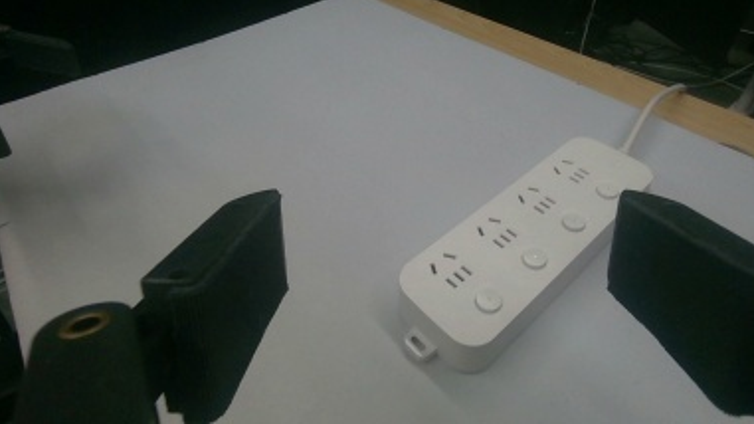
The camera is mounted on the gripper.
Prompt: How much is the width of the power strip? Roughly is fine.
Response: Measured across, the power strip comes to 7 cm.

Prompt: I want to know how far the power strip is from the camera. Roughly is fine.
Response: From where the picture was taken, the power strip is about 26 cm away.

